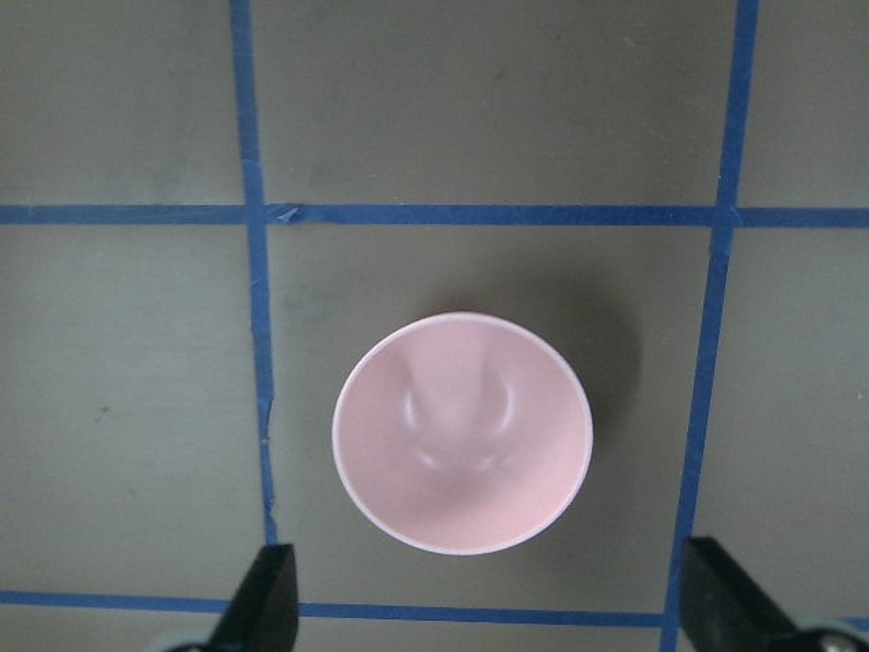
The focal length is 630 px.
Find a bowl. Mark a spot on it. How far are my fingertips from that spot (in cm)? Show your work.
Where the fingertips would meet: at (484, 555), depth ≈ 16.0 cm
Bowl: at (463, 420), depth ≈ 33.8 cm
Forward = object depth - fingertip depth = 33.8 - 16.0 = 17.8 cm
Right of the fingertips ≈ 0.2 cm
Down from the fingertips ≈ -0.8 cm
Distance = sqrt(forward^2 + right^2 + down^2) = sqrt(17.8^2 + 0.2^2 + (-0.8)^2) = 17.8 cm
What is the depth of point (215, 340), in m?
0.34
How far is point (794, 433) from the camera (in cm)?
33.7
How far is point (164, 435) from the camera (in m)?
0.35
